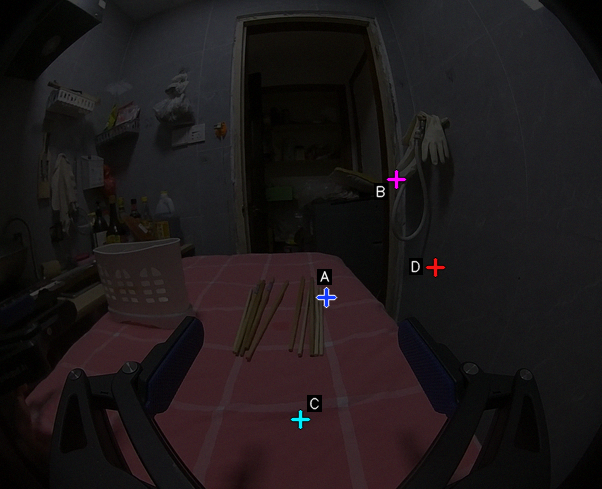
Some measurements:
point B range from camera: 841 mm
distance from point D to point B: 409 mm
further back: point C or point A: point A
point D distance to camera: 871 mm
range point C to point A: 253 mm
